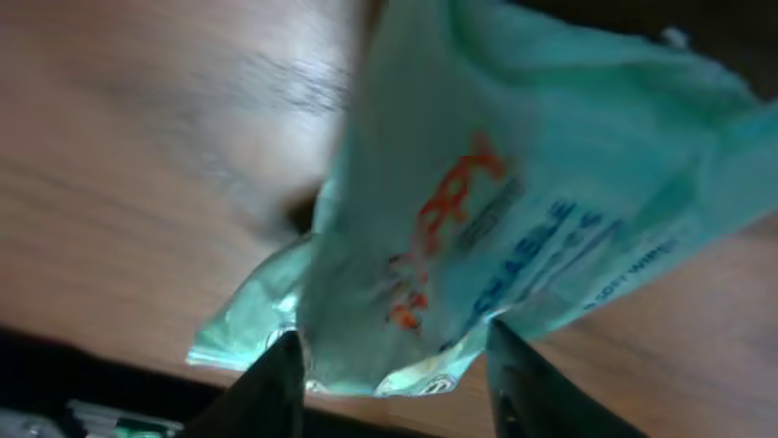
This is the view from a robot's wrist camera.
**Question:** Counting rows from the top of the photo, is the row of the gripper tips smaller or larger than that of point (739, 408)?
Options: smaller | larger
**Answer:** smaller

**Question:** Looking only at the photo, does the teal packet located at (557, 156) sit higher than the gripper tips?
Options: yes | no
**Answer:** yes

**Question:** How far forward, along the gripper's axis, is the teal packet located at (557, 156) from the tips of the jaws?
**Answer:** 0.006 metres

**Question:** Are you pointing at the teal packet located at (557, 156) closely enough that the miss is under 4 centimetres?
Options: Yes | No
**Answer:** No

